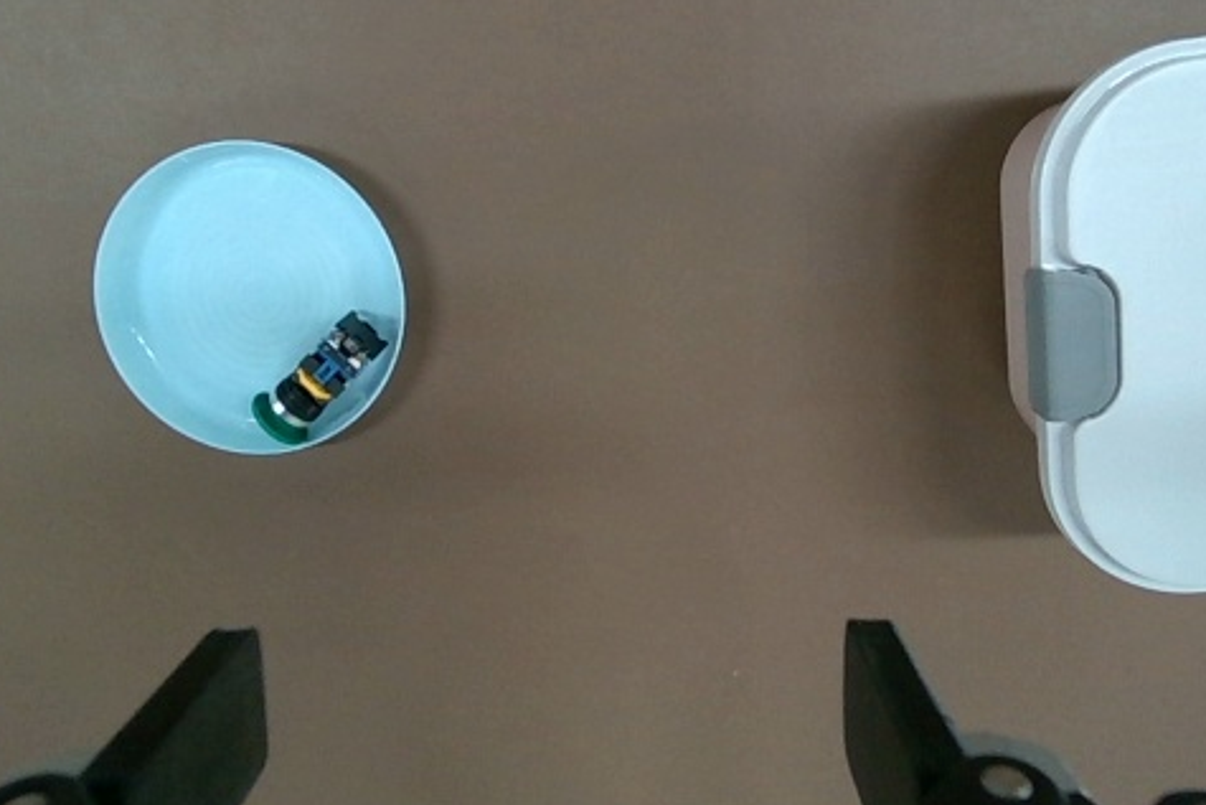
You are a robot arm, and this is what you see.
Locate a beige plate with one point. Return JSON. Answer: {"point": null}
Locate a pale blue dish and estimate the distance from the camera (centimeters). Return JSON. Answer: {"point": [206, 262], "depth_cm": 58.3}
